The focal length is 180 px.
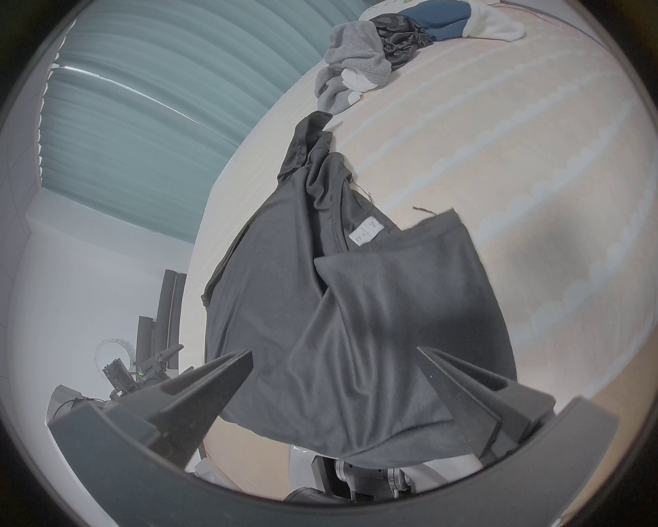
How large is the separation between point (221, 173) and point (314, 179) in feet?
4.244

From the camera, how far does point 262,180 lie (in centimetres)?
42.0

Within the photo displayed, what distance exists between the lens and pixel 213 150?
4.004 feet

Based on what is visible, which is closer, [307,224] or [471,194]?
[471,194]

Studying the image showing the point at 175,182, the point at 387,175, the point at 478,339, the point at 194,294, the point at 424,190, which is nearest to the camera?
the point at 478,339

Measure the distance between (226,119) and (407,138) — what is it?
1599 mm

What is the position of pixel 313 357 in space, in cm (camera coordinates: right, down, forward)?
(-1.5, 9.6, 17.0)

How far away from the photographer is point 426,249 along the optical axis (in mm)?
125

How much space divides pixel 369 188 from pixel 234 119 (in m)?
1.583

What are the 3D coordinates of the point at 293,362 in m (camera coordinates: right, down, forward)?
(-0.039, 0.110, 0.183)

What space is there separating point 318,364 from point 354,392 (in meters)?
0.046

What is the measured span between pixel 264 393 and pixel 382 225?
0.262 m

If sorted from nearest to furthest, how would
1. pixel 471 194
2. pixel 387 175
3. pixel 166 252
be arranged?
1. pixel 471 194
2. pixel 387 175
3. pixel 166 252

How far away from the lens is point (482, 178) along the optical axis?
11.3cm

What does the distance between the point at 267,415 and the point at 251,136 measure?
1.241 metres

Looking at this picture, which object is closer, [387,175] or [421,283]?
[421,283]

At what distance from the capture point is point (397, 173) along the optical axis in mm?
172

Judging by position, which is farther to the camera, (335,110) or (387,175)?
(335,110)

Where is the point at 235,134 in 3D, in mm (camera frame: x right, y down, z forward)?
(-777, -1079, 1167)

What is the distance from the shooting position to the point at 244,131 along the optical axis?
3.840 ft

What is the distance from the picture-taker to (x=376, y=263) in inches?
5.54

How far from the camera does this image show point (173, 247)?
190.2 cm

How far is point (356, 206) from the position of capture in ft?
0.615
